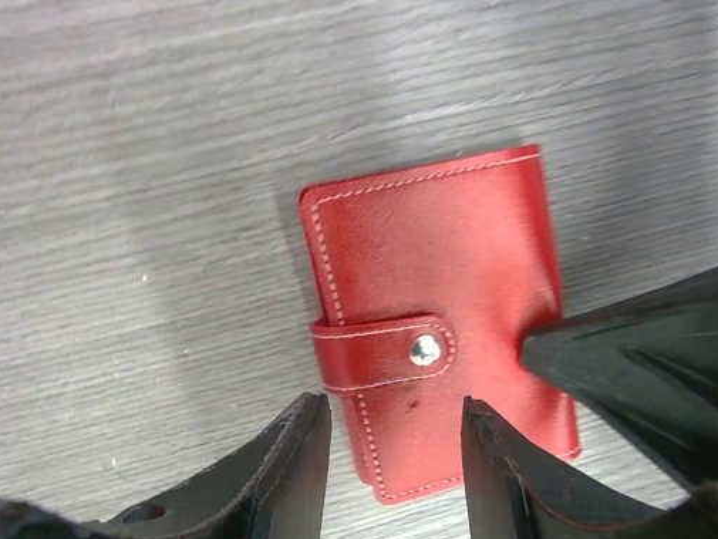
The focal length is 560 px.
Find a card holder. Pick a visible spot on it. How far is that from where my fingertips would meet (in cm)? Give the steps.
Where the fingertips would meet: at (394, 412), depth ≈ 14.9 cm
Card holder: at (435, 256), depth ≈ 17.0 cm
Ahead = object depth - fingertip depth = 17.0 - 14.9 = 2.1 cm
Right of the fingertips ≈ 1.2 cm
Down from the fingertips ≈ -4.5 cm
Distance = √(ahead² + right² + down²) = √(2.1² + 1.2² + (-4.5)²) = 5.1 cm
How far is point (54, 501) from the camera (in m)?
0.182
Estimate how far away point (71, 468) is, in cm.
18.1
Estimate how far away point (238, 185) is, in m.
0.171
